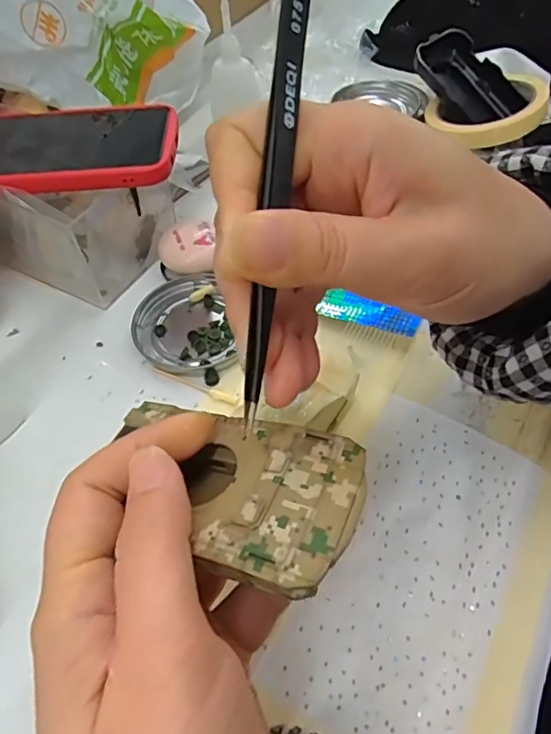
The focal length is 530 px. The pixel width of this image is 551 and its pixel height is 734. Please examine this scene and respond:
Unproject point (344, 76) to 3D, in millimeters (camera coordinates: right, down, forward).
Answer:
(72, -303, 538)

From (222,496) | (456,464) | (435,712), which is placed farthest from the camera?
(456,464)

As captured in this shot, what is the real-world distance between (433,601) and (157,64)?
1.473ft

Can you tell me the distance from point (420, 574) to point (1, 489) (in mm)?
213

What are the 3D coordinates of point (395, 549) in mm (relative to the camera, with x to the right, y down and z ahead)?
(56, 85, 251)

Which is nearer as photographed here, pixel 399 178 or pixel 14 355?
pixel 399 178

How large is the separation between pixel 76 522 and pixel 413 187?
5.37 inches

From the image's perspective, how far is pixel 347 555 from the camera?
0.822 feet

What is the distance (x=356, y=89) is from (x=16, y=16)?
0.286 meters

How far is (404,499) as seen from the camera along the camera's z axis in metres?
0.264

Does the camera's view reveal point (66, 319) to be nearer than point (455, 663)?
No

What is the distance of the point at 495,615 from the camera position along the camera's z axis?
231 millimetres

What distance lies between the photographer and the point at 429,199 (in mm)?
150

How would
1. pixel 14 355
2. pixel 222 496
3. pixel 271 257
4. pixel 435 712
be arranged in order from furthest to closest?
pixel 14 355
pixel 435 712
pixel 222 496
pixel 271 257

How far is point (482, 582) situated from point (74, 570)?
0.583ft

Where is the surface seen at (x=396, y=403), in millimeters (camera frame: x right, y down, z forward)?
(67, 20, 294)

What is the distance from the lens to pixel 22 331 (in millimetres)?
346

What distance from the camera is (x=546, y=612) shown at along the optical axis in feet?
0.764

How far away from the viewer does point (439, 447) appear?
0.919 feet

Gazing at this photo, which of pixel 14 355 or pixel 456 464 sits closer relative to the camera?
pixel 456 464

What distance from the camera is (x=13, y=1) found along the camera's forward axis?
0.366 metres

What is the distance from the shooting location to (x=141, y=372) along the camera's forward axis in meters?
0.317
